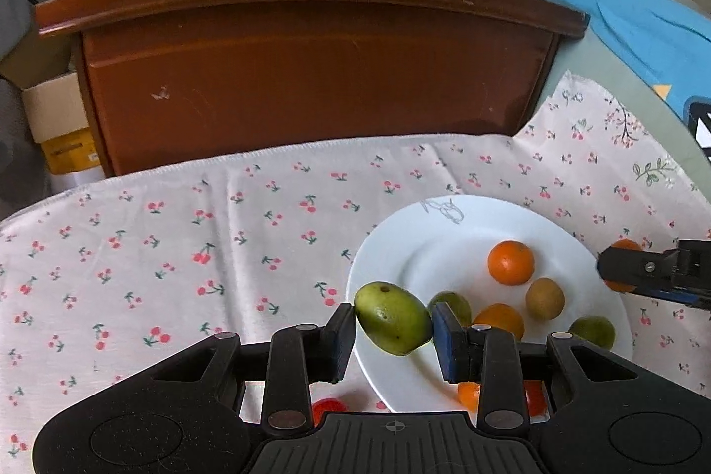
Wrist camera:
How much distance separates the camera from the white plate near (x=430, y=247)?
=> Roughly 26.0 cm.
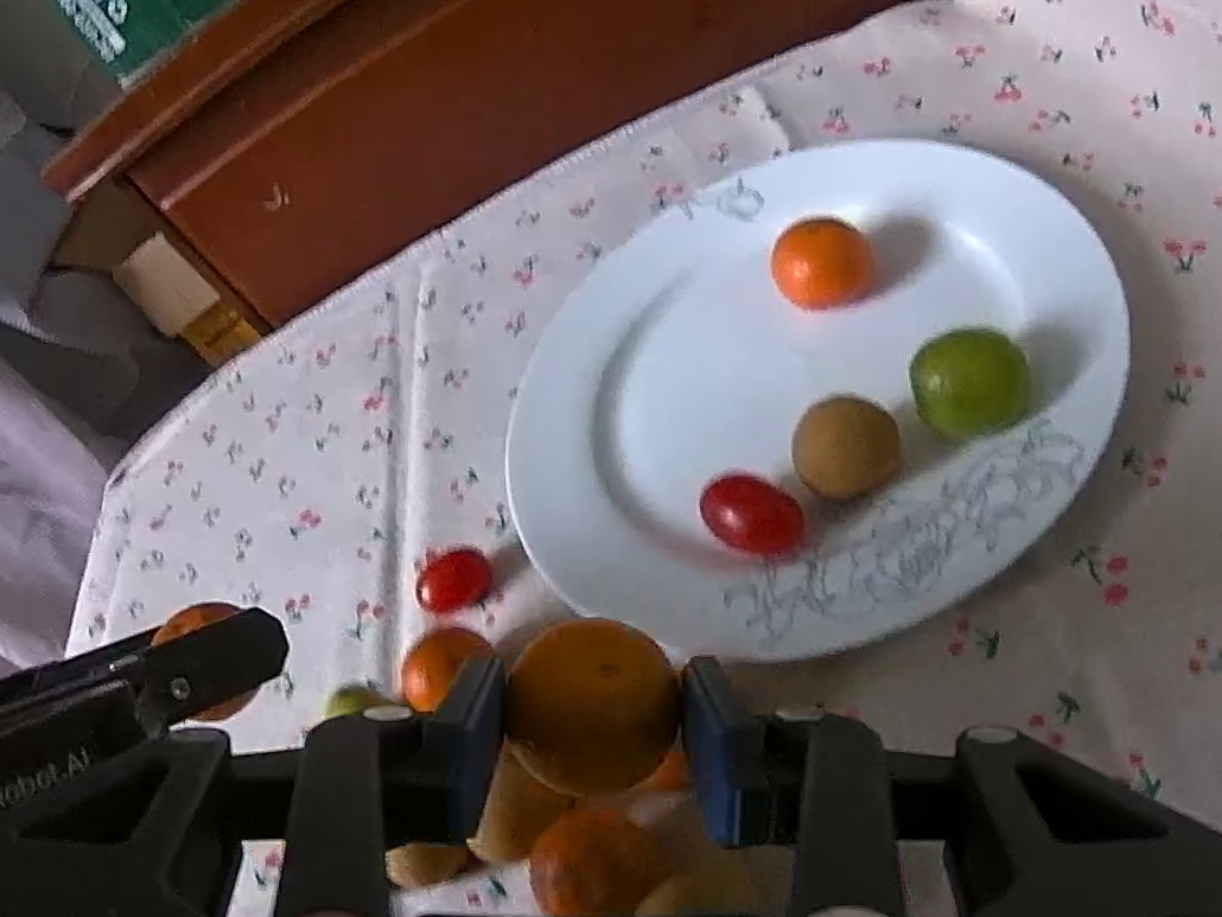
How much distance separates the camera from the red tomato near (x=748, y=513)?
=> Roughly 23.0 cm.
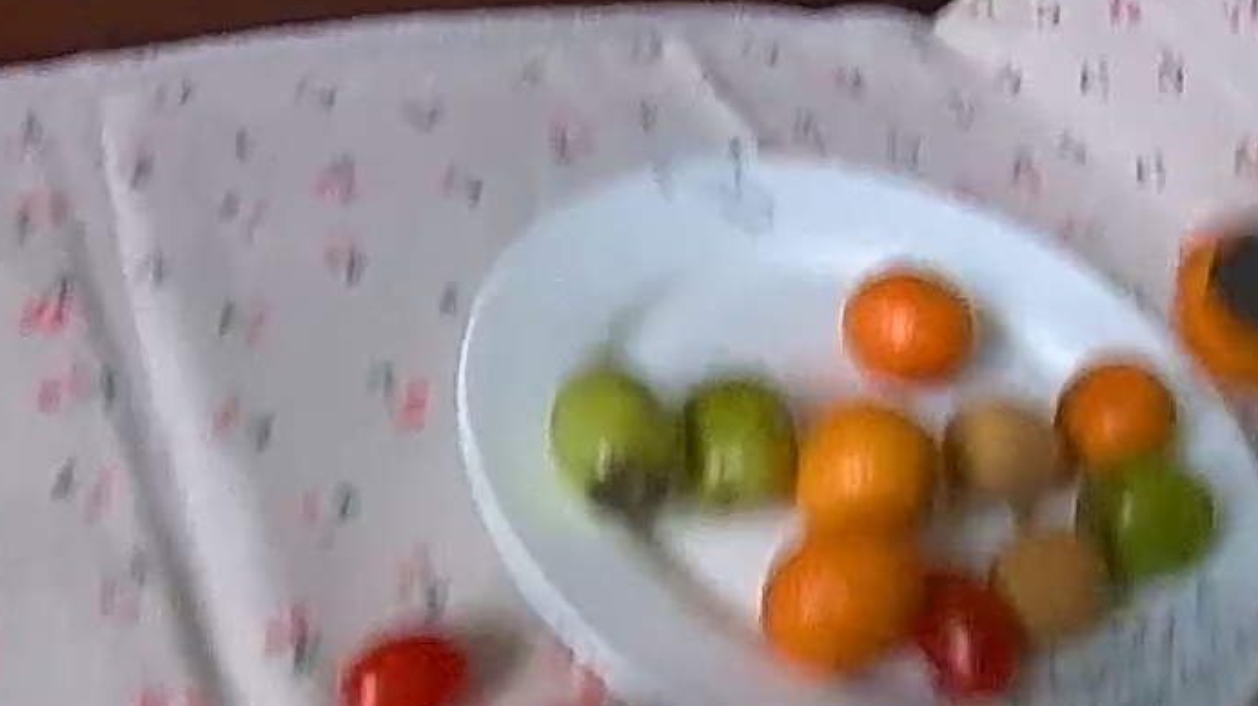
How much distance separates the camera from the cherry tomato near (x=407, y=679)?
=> Roughly 24.1 cm.
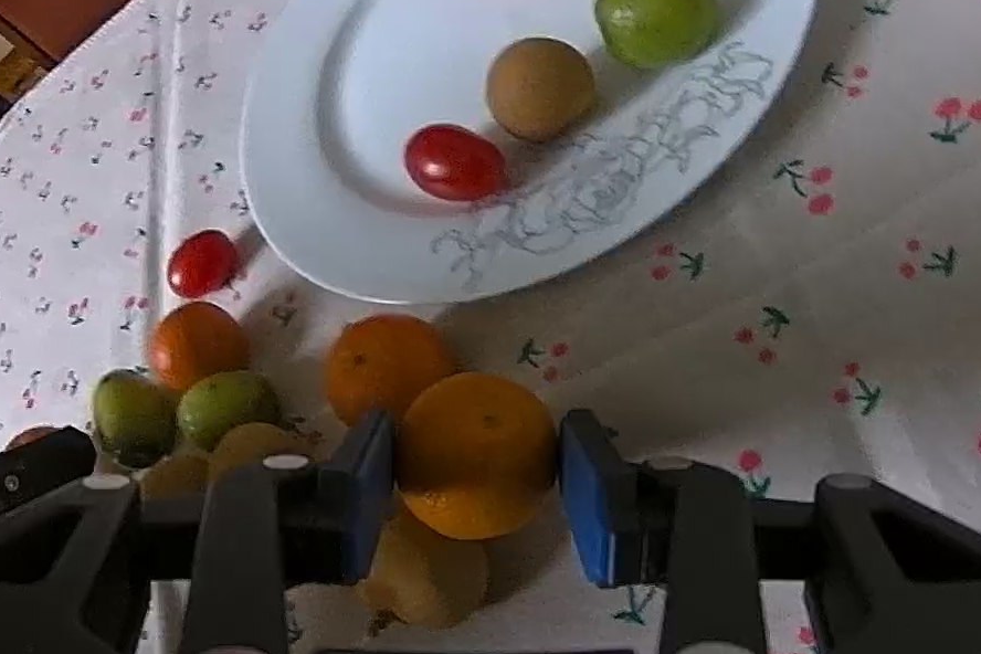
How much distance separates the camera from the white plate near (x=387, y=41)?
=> Roughly 29.0 cm.
